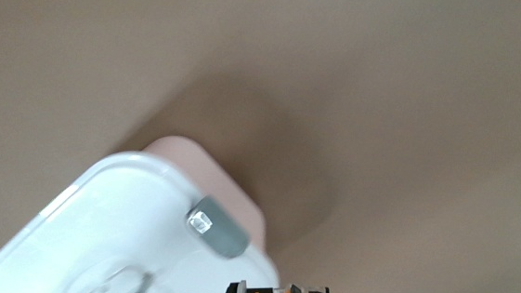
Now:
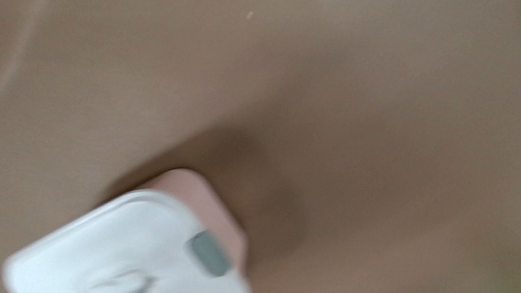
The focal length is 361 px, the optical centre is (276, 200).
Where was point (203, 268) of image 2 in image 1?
[212, 248]
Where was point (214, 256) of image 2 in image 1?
[226, 229]
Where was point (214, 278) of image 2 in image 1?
[228, 261]
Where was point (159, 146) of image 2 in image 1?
[139, 114]
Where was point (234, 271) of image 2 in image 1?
[250, 247]
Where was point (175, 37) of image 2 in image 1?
out of view
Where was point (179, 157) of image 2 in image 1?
[166, 124]
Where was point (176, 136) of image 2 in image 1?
[158, 96]
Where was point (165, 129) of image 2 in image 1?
[143, 90]
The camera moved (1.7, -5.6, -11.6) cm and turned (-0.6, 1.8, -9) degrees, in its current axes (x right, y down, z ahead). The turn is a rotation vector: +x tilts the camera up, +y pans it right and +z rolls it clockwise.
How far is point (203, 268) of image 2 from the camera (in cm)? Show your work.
Same point in image 1: (212, 248)
Lens distortion: small
With the camera's turn undone = (212, 248) rotated by (0.6, -1.8, 9) degrees = (194, 233)
Disparity in y = 233 - 268 = -35 px
Pixels from centre = 233 - 200 = 33 px
Depth = (focal length × move down - pixels from centre × move ahead) / disparity = (361 × (-5.6) - 33 × (-11.6)) / (-35) = (-2021.6 - (-382.8)) / (-35) = -1638.8 / (-35) = 46.8 cm
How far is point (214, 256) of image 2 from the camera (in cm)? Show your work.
Same point in image 1: (226, 229)
Lens distortion: small
With the camera's turn undone = (226, 229) rotated by (0.6, -1.8, 9) degrees = (211, 216)
Disparity in y = 216 - 256 = -40 px
Pixels from centre = 216 - 200 = 16 px
Depth = (focal length × move down - pixels from centre × move ahead) / disparity = (361 × (-5.6) - 16 × (-11.6)) / (-40) = (-2021.6 - (-185.6)) / (-40) = -1836 / (-40) = 45.9 cm
